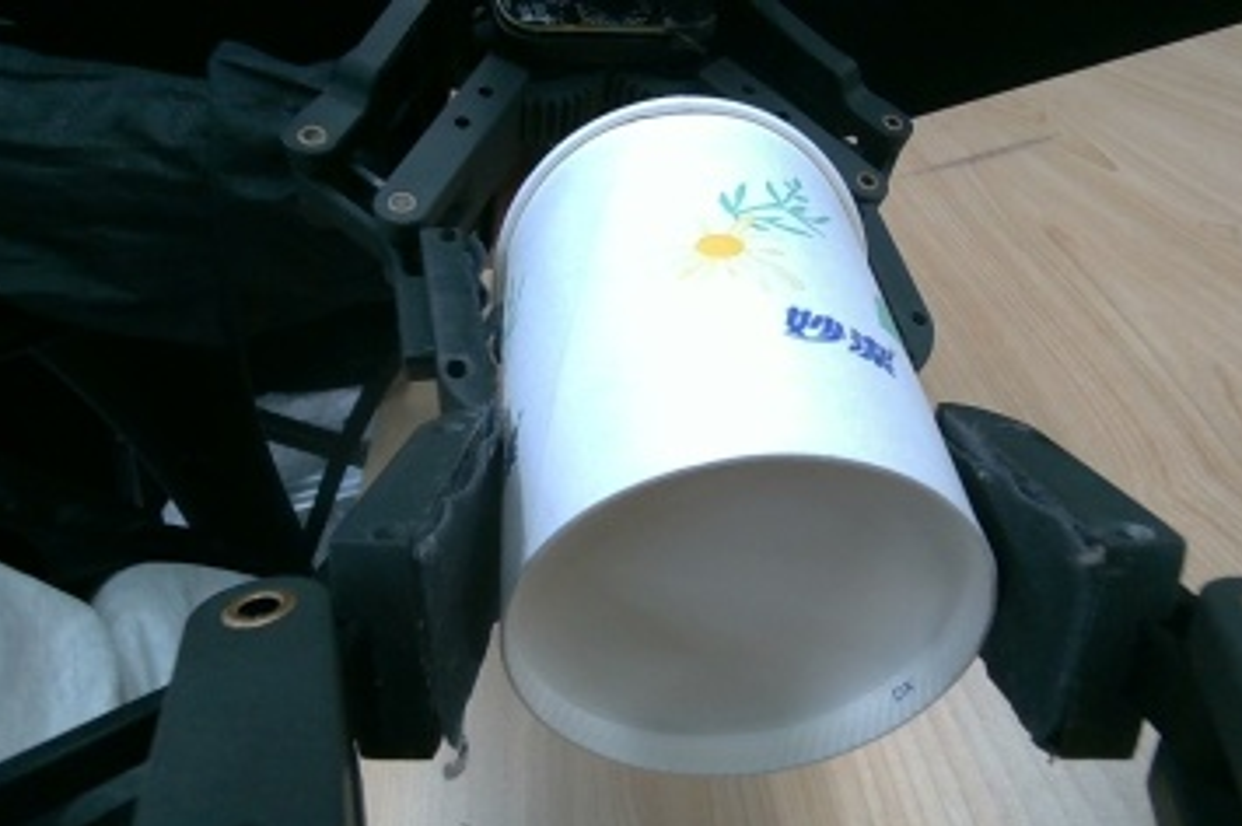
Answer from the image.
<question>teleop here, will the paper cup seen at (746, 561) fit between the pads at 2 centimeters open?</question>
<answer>Nope.</answer>
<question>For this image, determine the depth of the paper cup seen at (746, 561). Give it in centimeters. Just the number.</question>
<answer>8.0</answer>
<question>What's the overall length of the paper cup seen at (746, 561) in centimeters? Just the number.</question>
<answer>9.7</answer>
